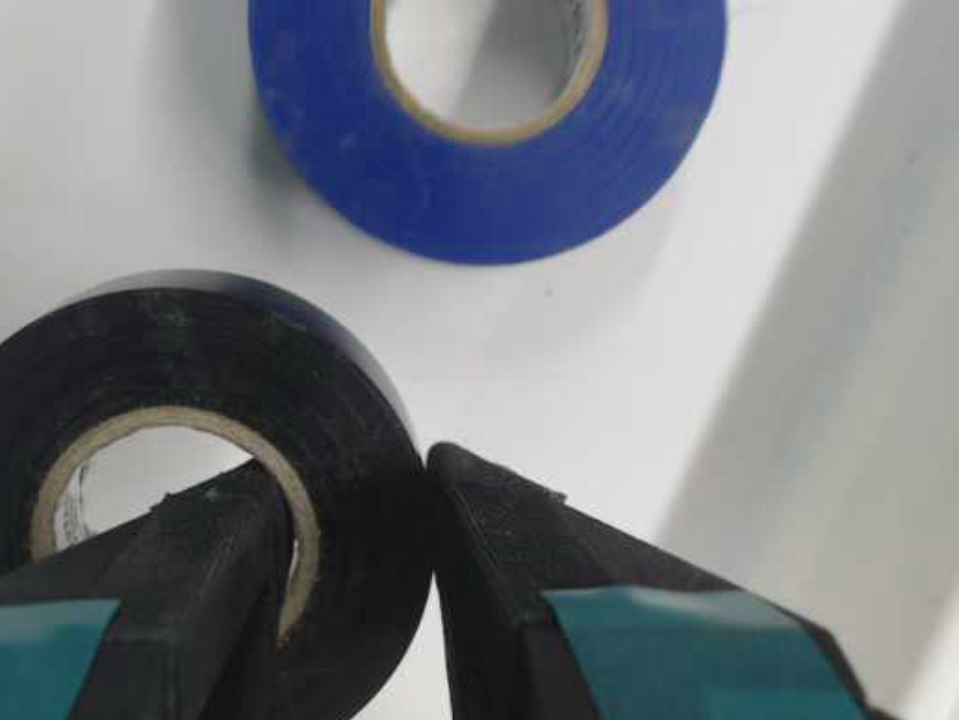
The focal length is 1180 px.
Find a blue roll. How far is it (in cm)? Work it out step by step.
Pixel: (442, 190)
Edge pixels: (275, 131), (698, 131)
Size in the image = 698 - 275 = 423 px
Physical size ≈ 6.8 cm
Depth = focal length · physical size / size in the image = 1180 · 6.8 / 423 = 19.0 cm
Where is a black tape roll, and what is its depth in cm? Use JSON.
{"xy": [219, 353], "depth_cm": 12.9}
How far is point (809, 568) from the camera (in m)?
0.11
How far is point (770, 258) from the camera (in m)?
0.21
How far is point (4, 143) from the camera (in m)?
0.21
